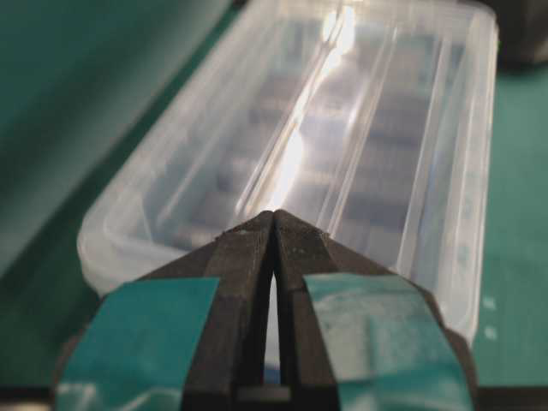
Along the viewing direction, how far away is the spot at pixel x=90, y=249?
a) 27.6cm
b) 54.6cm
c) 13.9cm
a)

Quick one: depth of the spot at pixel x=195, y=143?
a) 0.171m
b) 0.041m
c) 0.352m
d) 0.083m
c)

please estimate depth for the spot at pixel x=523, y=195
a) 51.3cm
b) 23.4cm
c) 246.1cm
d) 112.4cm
a)

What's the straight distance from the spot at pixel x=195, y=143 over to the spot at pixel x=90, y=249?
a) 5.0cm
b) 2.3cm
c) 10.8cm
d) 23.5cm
c)

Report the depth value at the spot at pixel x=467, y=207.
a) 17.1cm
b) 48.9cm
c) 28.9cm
c)

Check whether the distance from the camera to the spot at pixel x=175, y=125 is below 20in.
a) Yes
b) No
a)

